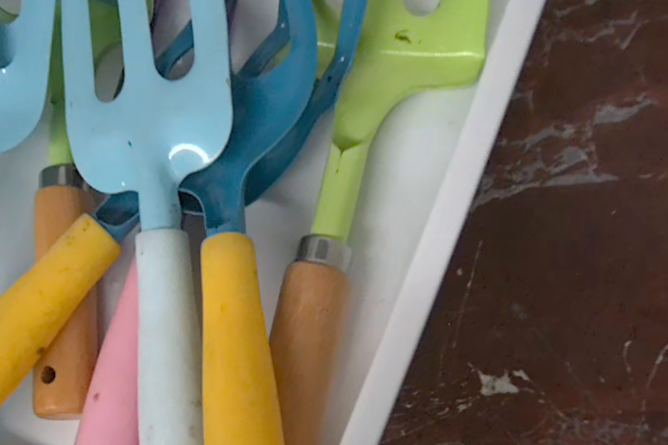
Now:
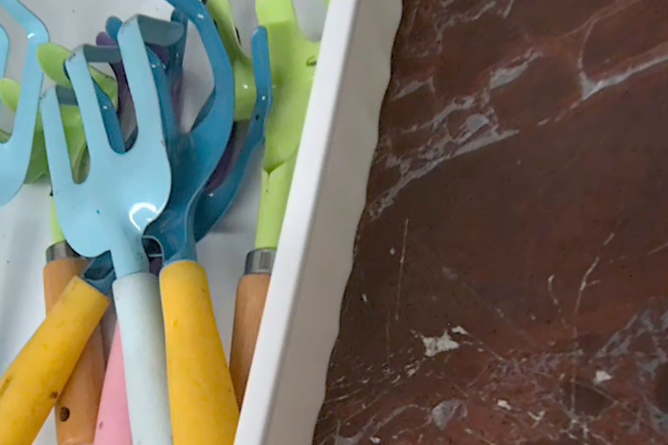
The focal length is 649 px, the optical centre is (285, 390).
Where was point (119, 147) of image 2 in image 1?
[167, 73]
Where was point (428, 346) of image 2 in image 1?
[485, 384]
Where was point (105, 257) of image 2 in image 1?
[125, 198]
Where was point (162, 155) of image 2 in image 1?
[225, 98]
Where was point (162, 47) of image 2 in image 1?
out of view
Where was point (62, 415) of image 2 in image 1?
[45, 375]
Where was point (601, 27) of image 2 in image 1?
out of view
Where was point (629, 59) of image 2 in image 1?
out of view
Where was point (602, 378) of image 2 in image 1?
out of view
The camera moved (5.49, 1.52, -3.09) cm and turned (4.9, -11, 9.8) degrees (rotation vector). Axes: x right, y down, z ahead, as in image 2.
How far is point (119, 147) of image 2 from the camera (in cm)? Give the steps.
In image 1: (167, 73)
Lens distortion: small, but non-square pixels can throw off triangulation
Depth by eye ~ 25.6 cm
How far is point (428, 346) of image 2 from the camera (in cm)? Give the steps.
In image 1: (485, 384)
Lens distortion: small
With the camera's turn undone = (485, 384) rotated by (-4.9, 11, -9.8) degrees = (632, 393)
Disparity in x = 632 - 428 = 204 px
Pixels from centre = 632 - 285 = 347 px
Depth = (focal length * move right - pixels from centre * move ahead) / disparity = (649 * 5.49 - 347 * (-3.09)) / 204 = (3563.01 - (-1072.23)) / 204 = 4635.24 / 204 = 22.7 cm
